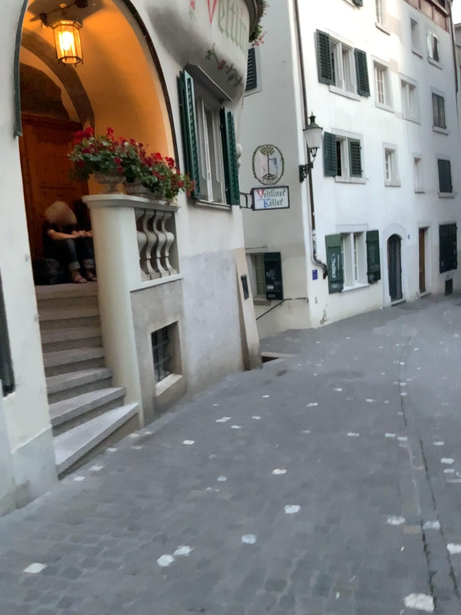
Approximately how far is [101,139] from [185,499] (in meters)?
3.27

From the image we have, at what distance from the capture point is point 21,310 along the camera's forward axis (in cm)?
336

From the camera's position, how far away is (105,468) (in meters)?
3.91

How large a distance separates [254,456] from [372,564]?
1.71 metres

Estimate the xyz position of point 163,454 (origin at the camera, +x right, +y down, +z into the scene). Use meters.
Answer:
(-0.54, 1.26, 4.20)

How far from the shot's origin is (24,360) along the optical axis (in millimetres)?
3350

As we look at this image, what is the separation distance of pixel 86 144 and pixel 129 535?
343 centimetres

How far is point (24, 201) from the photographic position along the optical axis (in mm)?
4992

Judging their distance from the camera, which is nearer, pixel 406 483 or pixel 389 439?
pixel 406 483

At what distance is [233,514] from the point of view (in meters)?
3.08

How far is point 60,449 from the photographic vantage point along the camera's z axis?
3.94 meters

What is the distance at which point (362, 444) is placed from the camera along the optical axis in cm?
441

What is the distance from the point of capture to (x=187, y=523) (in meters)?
2.94

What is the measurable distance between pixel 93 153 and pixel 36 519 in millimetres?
3110

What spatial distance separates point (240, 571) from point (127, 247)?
320cm

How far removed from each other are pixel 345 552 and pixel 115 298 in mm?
3105

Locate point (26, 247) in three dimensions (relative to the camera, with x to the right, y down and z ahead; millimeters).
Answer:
(-1369, -359, 3451)

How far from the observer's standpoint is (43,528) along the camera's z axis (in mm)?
2889

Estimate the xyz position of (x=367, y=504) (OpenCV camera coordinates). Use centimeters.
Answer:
(86, 128, 320)
